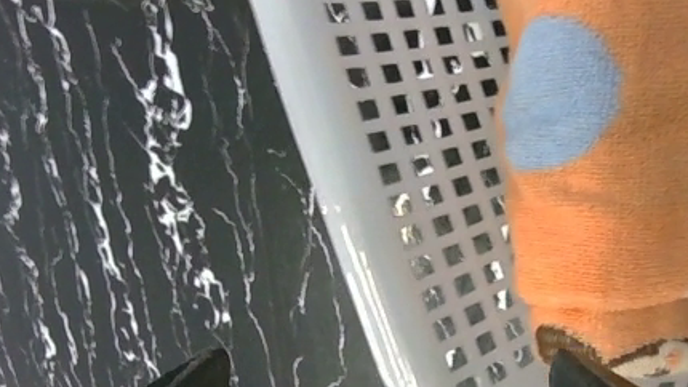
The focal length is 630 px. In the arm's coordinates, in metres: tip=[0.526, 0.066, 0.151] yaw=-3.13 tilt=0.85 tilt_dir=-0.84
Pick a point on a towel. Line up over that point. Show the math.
Towel: pixel (655, 3)
Going straight down, the gripper lands at: (596, 252)
Error right in the image ≈ 0.037 m
Error up in the image ≈ 0.083 m
Image right, in the arm's axes = (cos(yaw), sin(yaw)) = (cos(-3.13), sin(-3.13)) = (-1.000, -0.012)
Image up, in the arm's axes = (-sin(yaw), cos(yaw)) = (0.012, -1.000)
Move = error right × image right + error up × image up = 0.037 × (-1.000, -0.012) + 0.083 × (0.012, -1.000) = (-0.036, -0.083) m
Goal = tip + move = (0.526, 0.066) + (-0.036, -0.083) = (0.490, -0.017) m
Distance to move = √((-0.036)² + (-0.083)²) = 0.090 m
Lined up already (within 0.02 m)? 0.090 ≥ 0.02, so no
